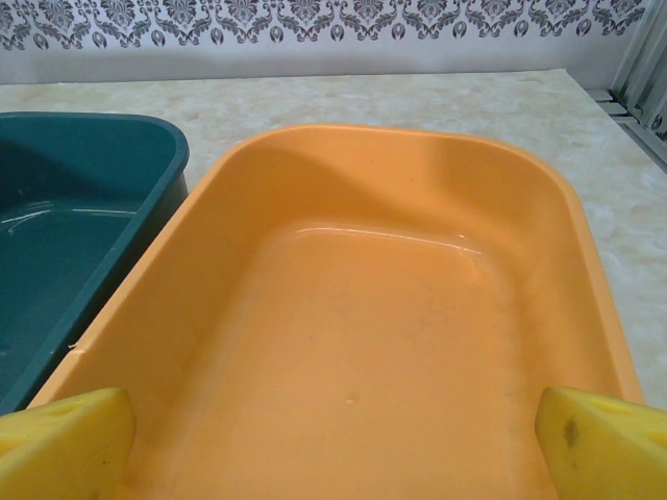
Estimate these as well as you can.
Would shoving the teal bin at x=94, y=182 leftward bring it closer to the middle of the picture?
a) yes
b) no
b
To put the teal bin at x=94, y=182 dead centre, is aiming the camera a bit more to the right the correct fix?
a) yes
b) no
b
